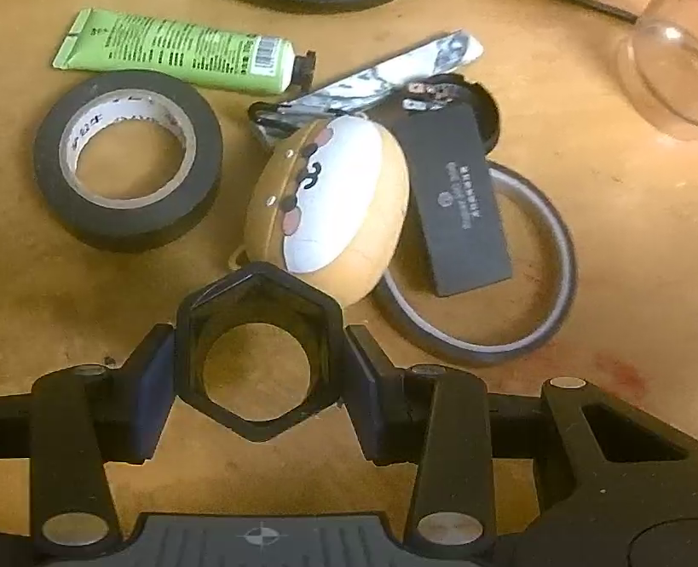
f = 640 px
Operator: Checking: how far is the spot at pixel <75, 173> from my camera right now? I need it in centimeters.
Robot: It's 22.2 cm away.
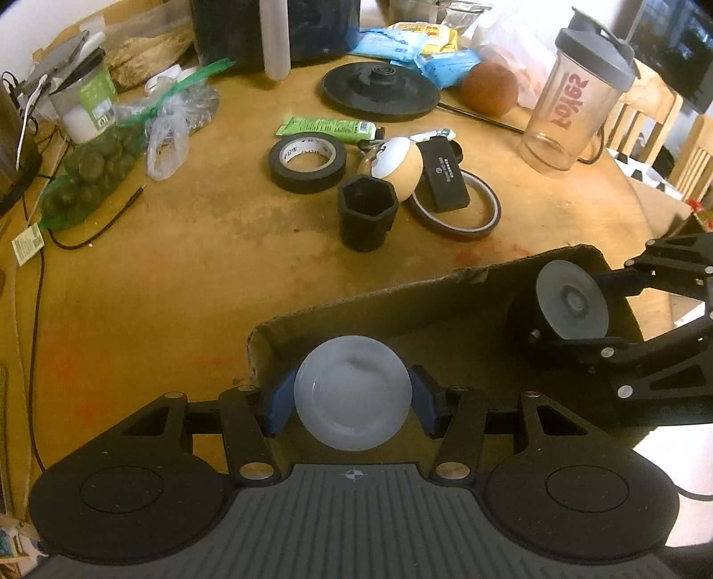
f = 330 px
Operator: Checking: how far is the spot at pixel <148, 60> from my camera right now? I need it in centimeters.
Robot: It's 40.0 cm away.
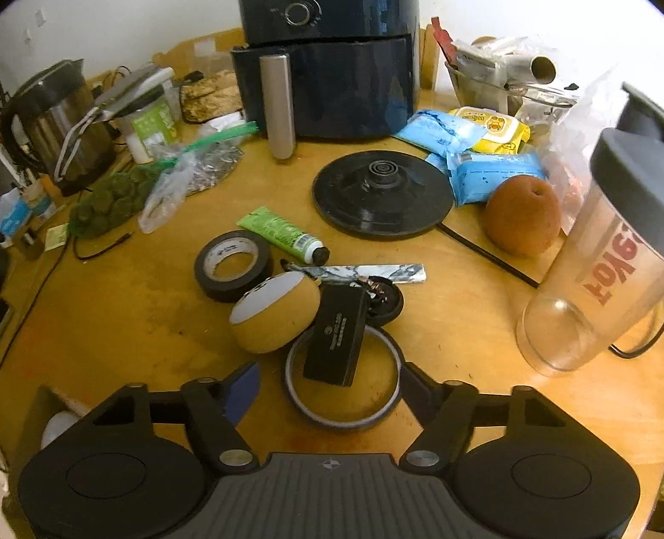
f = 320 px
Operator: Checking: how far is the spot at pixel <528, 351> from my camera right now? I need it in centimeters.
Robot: It's 20.7 cm away.
